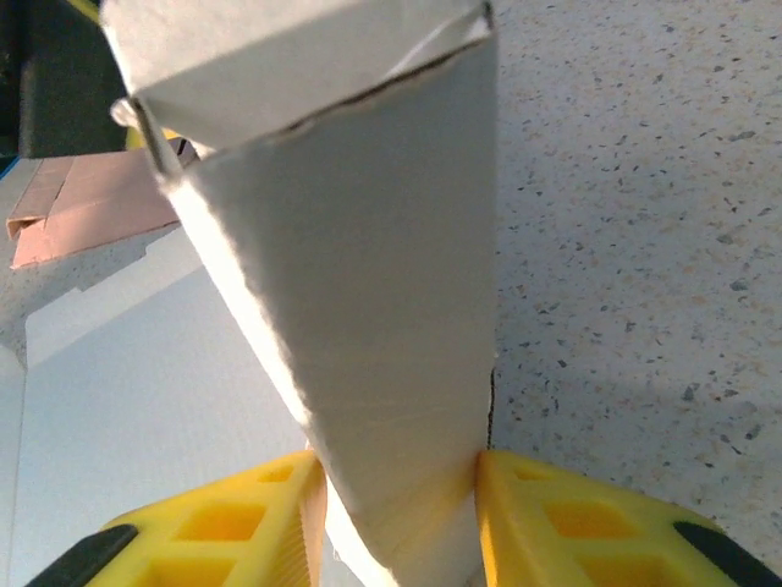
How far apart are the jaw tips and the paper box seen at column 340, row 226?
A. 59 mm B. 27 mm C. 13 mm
A. 59 mm
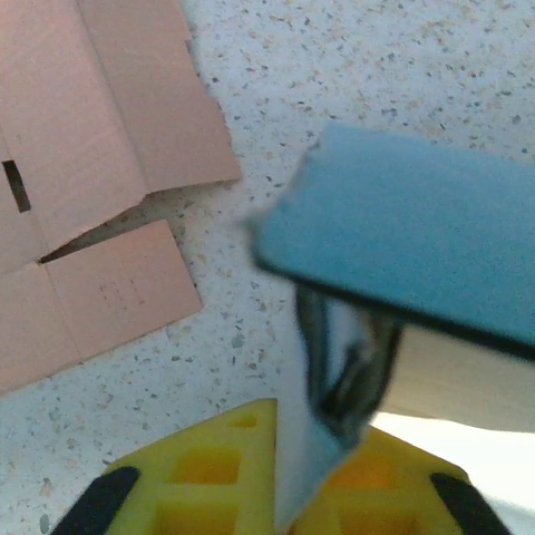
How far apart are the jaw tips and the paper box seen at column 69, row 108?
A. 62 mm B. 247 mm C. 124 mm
C. 124 mm
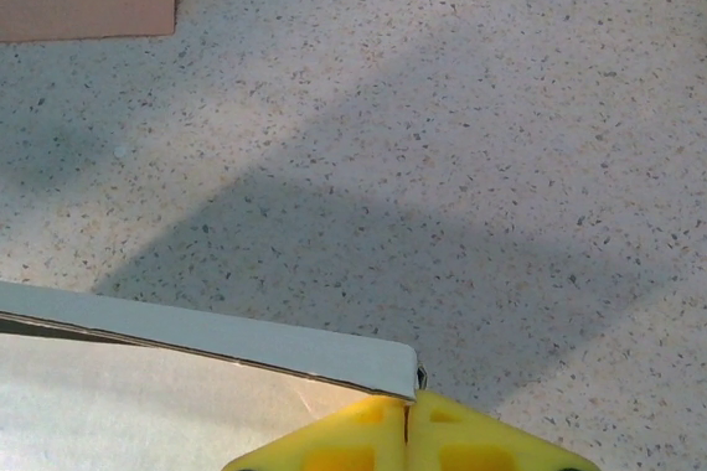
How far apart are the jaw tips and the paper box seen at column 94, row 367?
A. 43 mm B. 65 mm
B. 65 mm
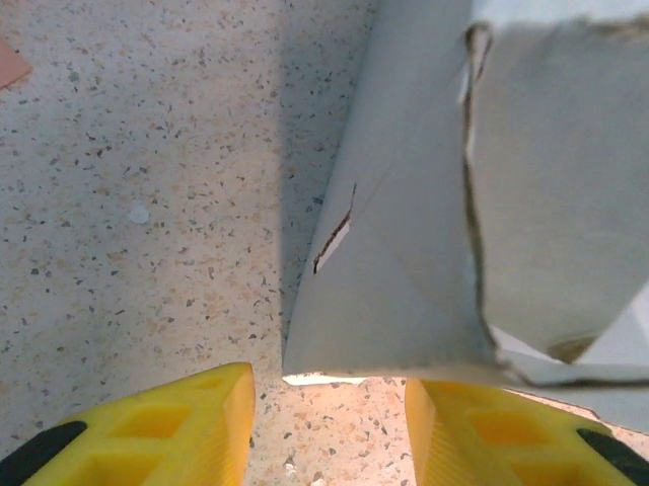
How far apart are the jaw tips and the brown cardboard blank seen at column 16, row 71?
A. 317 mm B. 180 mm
B. 180 mm
